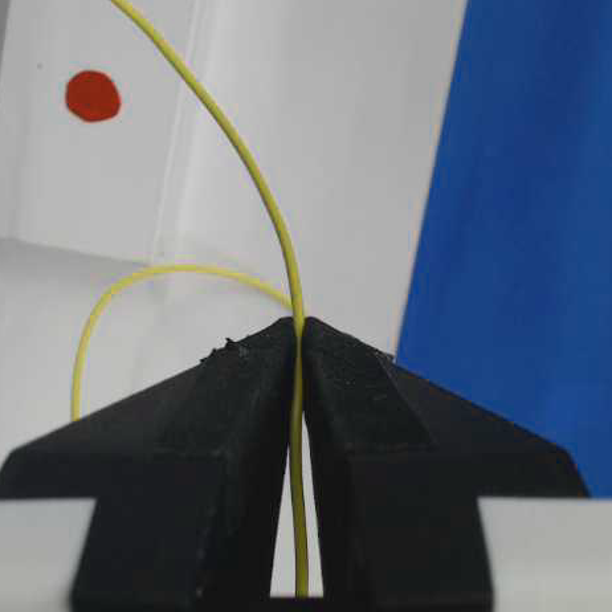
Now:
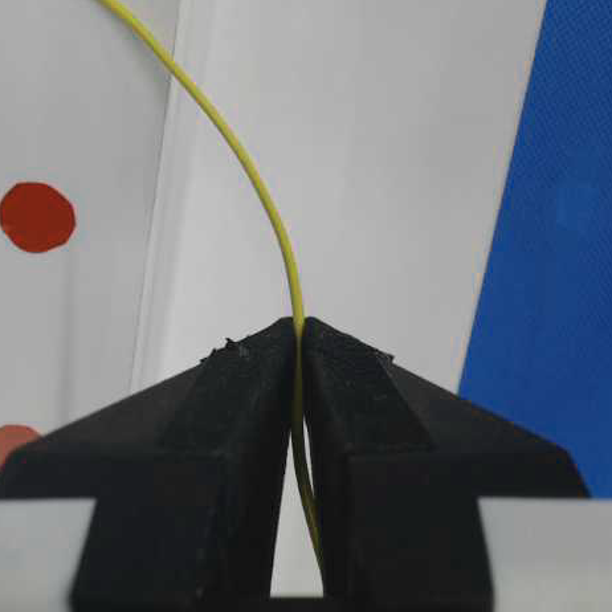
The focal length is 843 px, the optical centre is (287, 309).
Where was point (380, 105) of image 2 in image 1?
out of view
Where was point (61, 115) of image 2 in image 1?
out of view
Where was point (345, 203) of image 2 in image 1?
out of view
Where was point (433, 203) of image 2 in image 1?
out of view
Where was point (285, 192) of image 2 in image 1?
out of view
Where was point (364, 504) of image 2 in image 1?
on the gripper
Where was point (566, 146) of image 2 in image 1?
out of view
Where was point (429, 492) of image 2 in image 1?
on the gripper
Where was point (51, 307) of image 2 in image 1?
out of view
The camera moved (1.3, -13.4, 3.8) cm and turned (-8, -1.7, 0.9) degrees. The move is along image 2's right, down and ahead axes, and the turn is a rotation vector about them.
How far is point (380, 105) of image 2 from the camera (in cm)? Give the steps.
Same point in image 1: out of view, so can't triangulate
Depth by eye: about 19.9 cm
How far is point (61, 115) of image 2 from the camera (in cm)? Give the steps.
Same point in image 1: out of view, so can't triangulate
Depth by eye: about 18.4 cm
